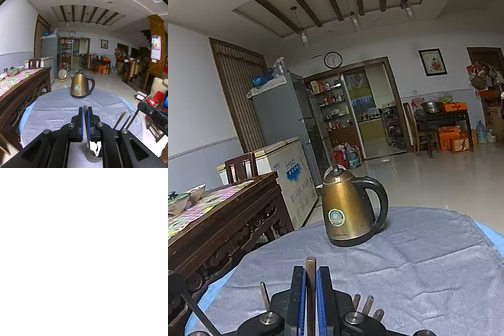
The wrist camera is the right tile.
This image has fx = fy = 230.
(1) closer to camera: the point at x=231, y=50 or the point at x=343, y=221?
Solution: point at x=343, y=221
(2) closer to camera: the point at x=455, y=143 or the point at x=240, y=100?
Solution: point at x=240, y=100
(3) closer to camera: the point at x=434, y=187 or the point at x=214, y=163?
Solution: point at x=214, y=163
